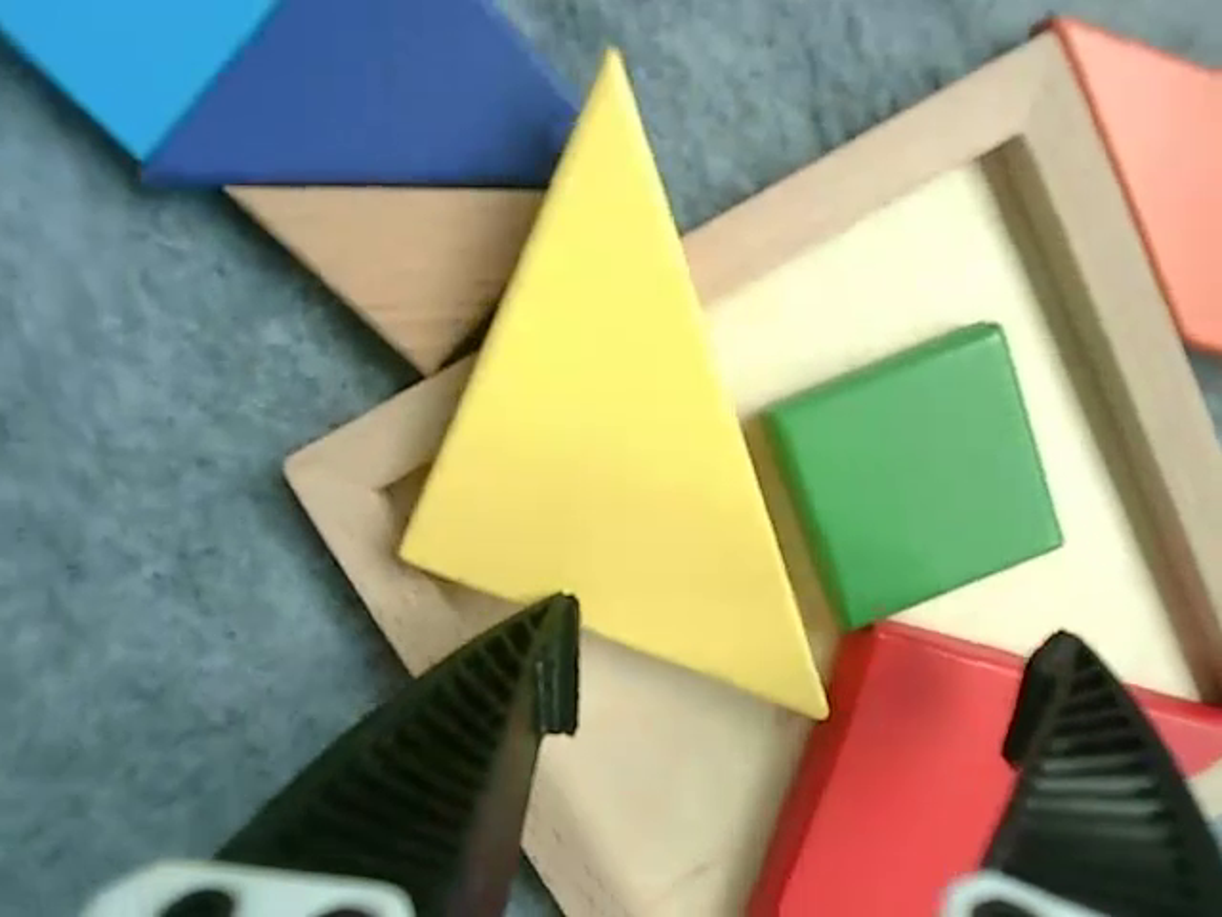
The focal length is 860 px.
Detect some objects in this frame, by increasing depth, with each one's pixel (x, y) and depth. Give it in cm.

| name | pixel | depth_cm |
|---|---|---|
| light blue block | [136, 67] | 10.6 |
| dark blue triangle block | [327, 92] | 10.9 |
| yellow triangle block | [594, 449] | 11.0 |
| brown wooden triangle block | [422, 268] | 11.4 |
| orange block | [1158, 115] | 11.9 |
| green square block | [913, 476] | 12.2 |
| wooden tray | [997, 195] | 12.5 |
| red block | [902, 793] | 13.3 |

